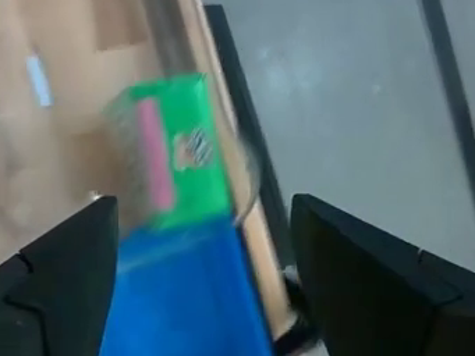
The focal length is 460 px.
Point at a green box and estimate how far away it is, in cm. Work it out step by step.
Location: (160, 114)
Opposite edges: (153, 80), (182, 224)
Apparent size = √((182 − 153)² + (224 − 80)²) = 147 px
True size ≈ 7.2 cm
Distance = focal length × true size / apparent size = 460 × 7.2 / 147 = 22.5 cm
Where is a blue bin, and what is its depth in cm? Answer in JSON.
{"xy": [188, 338], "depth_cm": 35.3}
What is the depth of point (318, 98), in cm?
131.0
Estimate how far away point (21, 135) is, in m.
0.329
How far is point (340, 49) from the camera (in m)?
1.335
